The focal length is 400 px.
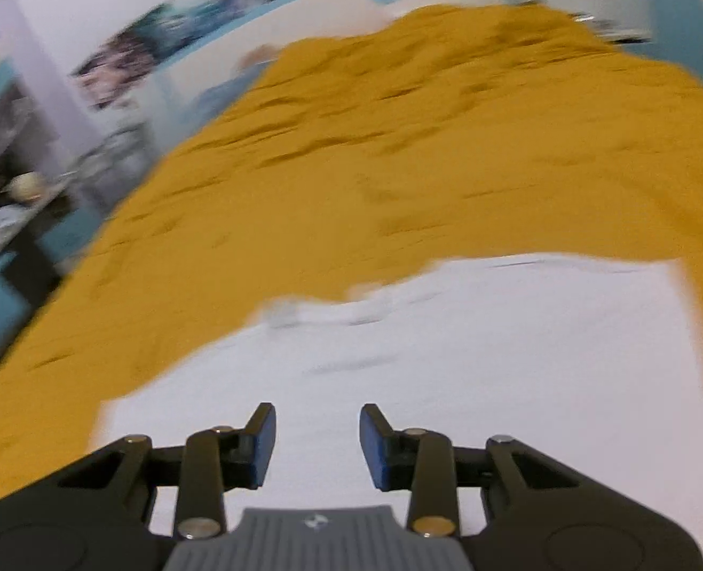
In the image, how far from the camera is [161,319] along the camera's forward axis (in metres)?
0.486

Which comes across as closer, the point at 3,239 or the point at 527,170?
the point at 527,170

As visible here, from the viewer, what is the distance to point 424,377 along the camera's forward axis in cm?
26.5

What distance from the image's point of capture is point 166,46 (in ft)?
4.859

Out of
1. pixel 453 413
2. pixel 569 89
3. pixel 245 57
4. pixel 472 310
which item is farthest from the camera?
pixel 245 57

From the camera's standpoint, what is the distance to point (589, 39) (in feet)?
2.771

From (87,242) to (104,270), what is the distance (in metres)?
1.248

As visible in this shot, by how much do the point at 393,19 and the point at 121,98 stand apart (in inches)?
53.72

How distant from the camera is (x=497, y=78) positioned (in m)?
0.737

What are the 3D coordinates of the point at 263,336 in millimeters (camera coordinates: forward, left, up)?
(355, 79, -46)

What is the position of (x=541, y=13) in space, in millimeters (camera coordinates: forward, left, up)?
(963, -629, 886)

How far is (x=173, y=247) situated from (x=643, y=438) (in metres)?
0.732

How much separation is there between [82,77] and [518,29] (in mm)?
2010

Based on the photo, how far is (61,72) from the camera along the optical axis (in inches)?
58.82

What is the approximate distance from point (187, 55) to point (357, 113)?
3.753 feet

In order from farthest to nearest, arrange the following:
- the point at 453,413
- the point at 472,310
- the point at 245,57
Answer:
the point at 245,57
the point at 472,310
the point at 453,413

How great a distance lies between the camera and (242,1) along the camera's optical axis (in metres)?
1.356

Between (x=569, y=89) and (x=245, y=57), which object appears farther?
(x=245, y=57)

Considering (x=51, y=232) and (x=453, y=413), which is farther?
(x=51, y=232)

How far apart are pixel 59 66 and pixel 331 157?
1.940 metres

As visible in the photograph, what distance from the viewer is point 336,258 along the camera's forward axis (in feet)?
1.426

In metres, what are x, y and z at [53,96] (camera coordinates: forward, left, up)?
(1.452, 1.476, 1.015)

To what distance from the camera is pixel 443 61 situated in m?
0.912
